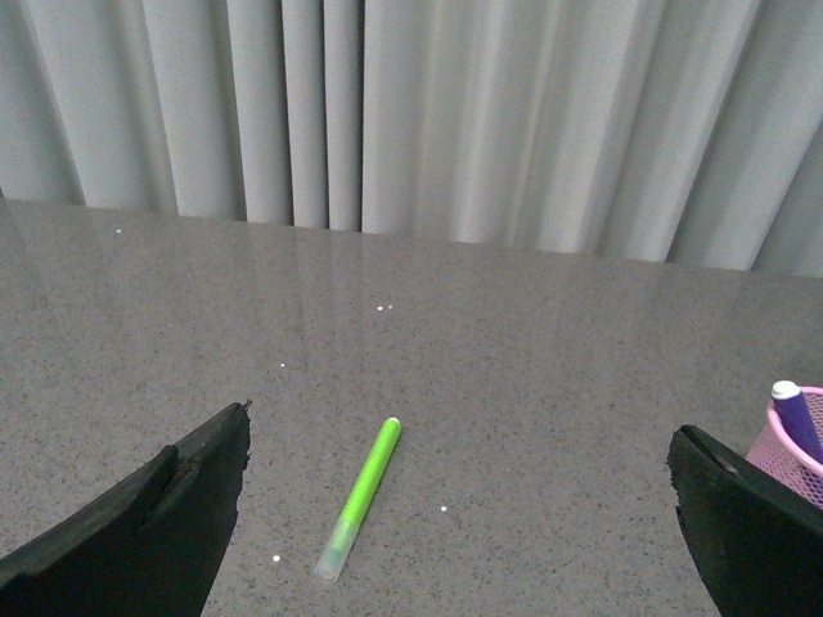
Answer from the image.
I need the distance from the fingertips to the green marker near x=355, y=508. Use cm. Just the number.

26.4

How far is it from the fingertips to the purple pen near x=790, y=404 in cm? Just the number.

31.1

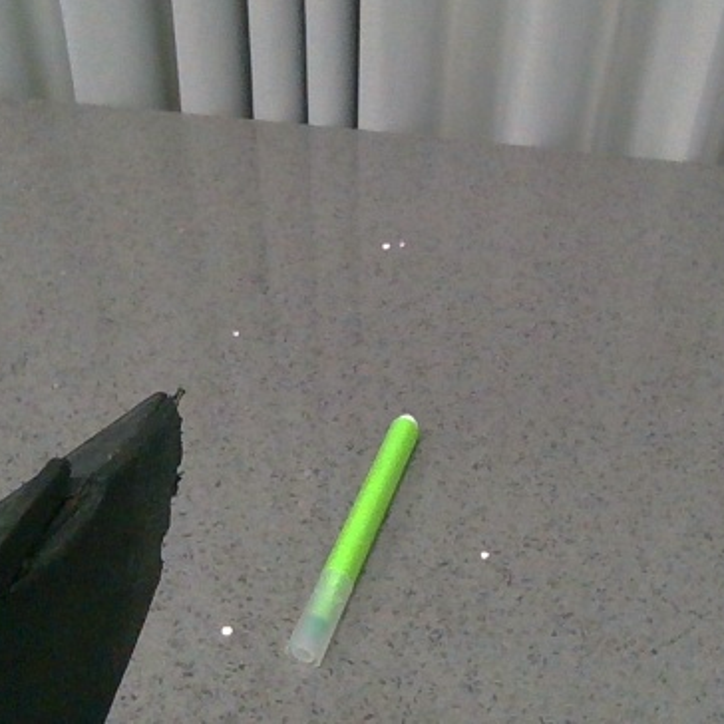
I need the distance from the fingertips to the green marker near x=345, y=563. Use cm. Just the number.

26.4

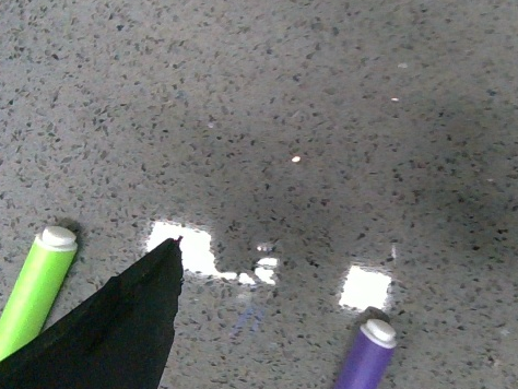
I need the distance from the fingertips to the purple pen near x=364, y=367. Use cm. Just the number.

8.4

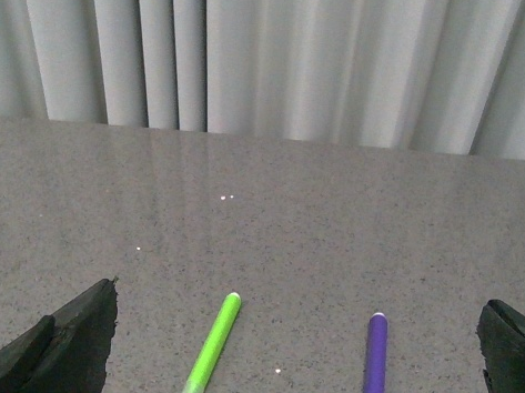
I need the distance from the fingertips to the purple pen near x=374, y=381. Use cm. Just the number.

27.2

